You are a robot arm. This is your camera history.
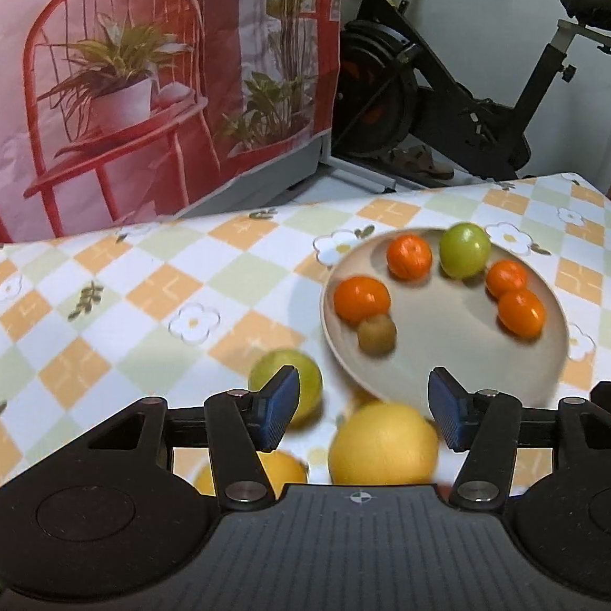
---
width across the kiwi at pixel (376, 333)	1.1 inches.
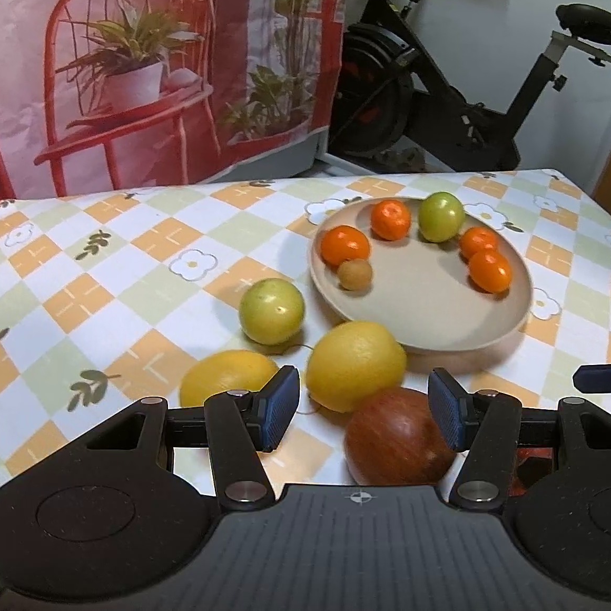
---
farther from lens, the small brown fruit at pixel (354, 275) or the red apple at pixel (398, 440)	The small brown fruit.
